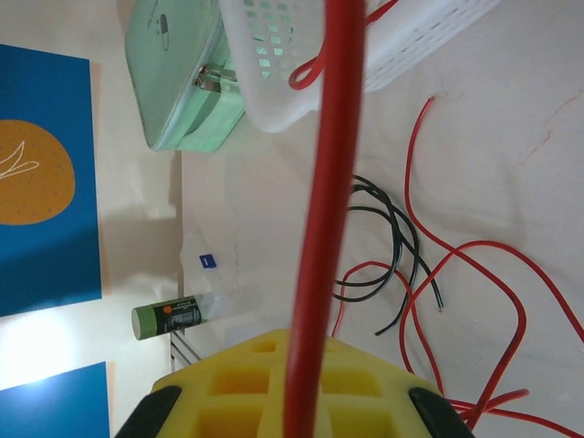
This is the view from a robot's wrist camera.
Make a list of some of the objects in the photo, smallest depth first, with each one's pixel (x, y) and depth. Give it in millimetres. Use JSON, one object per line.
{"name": "white plastic basket", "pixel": [268, 39], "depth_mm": 262}
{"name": "mint green metal box", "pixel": [181, 67], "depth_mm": 380}
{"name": "green cylindrical container", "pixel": [172, 315], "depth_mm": 550}
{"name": "blue poster", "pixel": [49, 253], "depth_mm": 588}
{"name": "blue poster", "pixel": [74, 403], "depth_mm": 639}

